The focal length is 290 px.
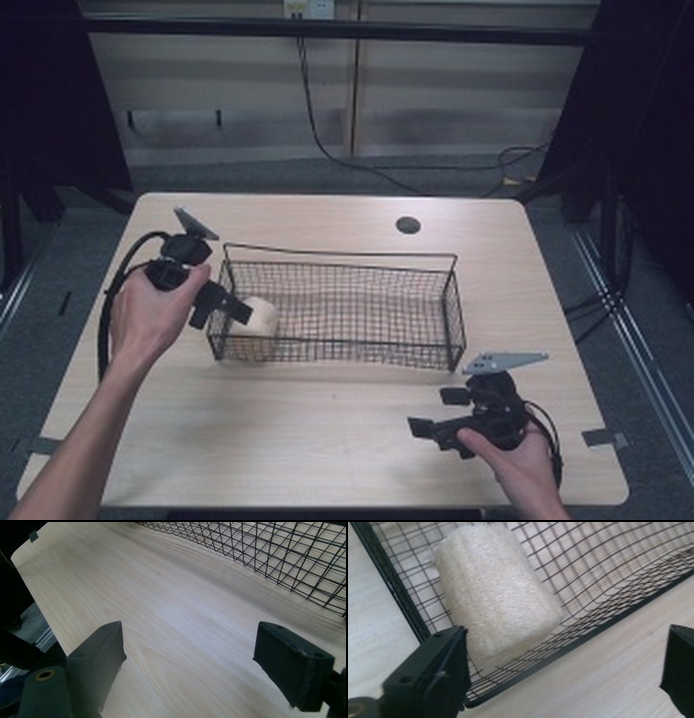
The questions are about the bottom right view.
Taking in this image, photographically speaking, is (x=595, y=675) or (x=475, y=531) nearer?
(x=475, y=531)

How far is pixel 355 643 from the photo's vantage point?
0.655 feet

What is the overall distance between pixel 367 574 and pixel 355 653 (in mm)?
55

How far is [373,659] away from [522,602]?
0.114 metres

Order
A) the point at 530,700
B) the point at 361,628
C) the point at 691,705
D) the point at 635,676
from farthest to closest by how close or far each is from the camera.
the point at 635,676 > the point at 530,700 > the point at 361,628 > the point at 691,705

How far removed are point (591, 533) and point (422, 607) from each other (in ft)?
0.535

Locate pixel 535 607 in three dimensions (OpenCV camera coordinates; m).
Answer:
(0.009, -0.007, 0.164)

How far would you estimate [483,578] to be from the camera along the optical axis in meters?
0.167

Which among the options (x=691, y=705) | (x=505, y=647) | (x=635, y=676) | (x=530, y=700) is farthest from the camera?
(x=635, y=676)

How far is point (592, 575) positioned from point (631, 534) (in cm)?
6.5

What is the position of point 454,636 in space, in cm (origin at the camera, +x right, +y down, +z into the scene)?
(-2.1, 0.5, 9.2)

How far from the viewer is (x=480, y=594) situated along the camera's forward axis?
0.543ft

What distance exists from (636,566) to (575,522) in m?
0.074

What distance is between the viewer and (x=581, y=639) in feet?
0.512

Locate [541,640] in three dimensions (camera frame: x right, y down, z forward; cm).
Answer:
(1.2, 1.2, 17.1)

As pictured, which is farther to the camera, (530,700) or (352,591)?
(530,700)

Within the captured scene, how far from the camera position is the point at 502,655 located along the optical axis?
0.165 metres

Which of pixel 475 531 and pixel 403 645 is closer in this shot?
pixel 475 531

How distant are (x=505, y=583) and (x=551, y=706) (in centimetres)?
11.8

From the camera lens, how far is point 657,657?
269 mm

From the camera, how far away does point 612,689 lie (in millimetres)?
251

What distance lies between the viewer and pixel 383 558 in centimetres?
20.9

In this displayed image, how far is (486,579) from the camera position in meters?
0.167
